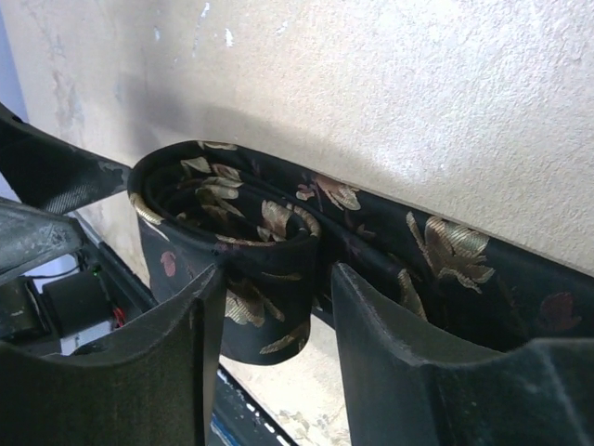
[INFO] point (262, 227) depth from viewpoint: 0.174 meters
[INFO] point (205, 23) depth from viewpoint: 0.196 meters
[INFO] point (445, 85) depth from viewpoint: 0.121 meters
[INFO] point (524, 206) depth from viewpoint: 0.114 meters
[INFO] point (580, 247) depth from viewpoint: 0.107 meters
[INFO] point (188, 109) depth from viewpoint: 0.230 meters
